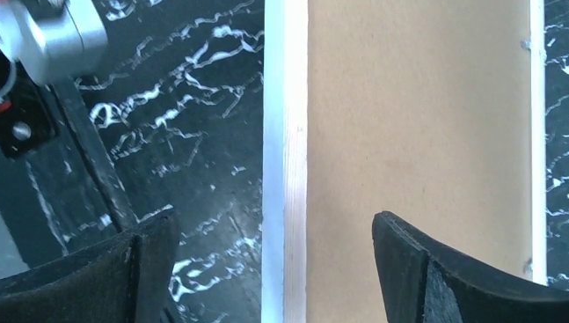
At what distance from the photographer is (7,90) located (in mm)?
453

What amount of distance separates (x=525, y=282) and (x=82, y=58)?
158mm

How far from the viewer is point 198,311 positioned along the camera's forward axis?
16.90 inches

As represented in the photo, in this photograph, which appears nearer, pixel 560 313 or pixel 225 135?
pixel 560 313

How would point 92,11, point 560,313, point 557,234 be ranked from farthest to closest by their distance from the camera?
point 557,234, point 92,11, point 560,313

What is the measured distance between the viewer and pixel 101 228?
0.447 meters

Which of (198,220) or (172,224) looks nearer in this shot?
(172,224)

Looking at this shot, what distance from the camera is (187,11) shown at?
0.449m

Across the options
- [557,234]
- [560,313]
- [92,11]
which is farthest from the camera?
[557,234]

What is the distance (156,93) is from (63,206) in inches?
6.82

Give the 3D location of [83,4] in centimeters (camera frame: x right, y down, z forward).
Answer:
(-7.0, -5.5, 13.6)

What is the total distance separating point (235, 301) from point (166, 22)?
1.085 feet

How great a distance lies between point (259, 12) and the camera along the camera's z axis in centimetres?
43.9

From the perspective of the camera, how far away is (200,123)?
0.440m

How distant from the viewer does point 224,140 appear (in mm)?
437

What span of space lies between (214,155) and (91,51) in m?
0.294

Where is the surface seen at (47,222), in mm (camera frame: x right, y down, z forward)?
(-279, 72, 452)

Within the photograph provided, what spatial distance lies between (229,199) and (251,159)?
51mm

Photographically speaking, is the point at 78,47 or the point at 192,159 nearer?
the point at 78,47

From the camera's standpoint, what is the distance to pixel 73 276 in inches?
3.19

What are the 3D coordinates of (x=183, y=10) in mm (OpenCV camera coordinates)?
(-117, -175, 450)

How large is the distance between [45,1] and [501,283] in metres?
0.156

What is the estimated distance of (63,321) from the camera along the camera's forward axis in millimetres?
73
